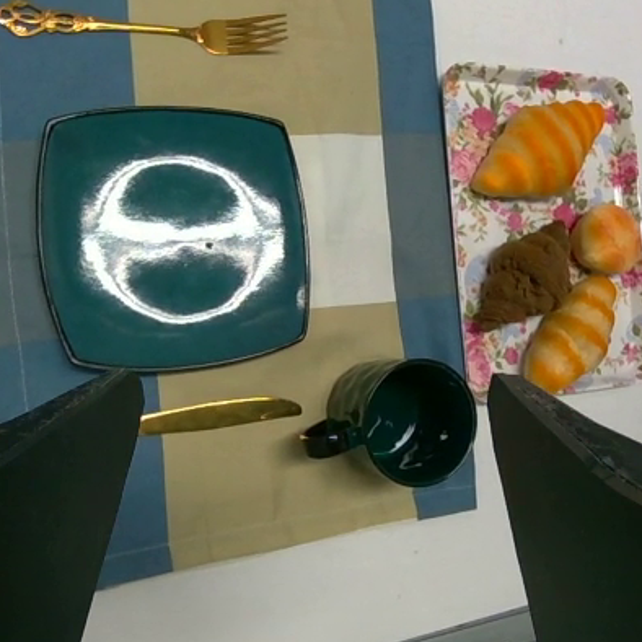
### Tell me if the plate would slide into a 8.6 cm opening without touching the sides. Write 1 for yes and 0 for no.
0

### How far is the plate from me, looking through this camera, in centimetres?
about 44.9 cm

